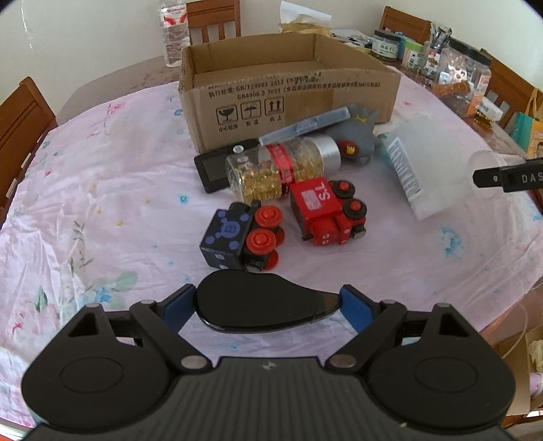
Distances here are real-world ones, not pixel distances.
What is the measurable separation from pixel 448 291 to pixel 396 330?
13.4cm

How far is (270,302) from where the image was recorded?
131mm

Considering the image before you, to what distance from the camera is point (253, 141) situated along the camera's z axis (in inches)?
9.91

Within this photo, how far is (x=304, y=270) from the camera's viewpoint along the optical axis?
0.584ft

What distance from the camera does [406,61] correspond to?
0.462 m

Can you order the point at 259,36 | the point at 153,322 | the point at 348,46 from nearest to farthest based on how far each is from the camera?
the point at 153,322 → the point at 348,46 → the point at 259,36

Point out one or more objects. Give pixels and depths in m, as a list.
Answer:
- blue-grey flat case [305,127]: 0.208 m
- red toy train [328,210]: 0.176 m
- pink floral cloth [101,190]: 0.227 m
- grey toy [359,135]: 0.212 m

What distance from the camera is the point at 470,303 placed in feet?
0.504

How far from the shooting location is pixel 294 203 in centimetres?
19.5

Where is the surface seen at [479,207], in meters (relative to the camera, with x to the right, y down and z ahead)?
(0.239, -0.024, 0.213)

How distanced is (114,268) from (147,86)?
0.396m

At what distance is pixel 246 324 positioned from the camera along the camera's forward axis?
123mm

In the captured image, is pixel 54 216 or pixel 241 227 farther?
pixel 54 216

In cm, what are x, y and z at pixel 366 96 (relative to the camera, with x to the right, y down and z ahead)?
(11.1, -15.0, 24.5)

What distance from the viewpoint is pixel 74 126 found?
0.325m

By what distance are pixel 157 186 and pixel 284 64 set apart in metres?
0.335

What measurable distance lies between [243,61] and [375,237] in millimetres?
386

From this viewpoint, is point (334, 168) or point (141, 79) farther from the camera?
point (141, 79)
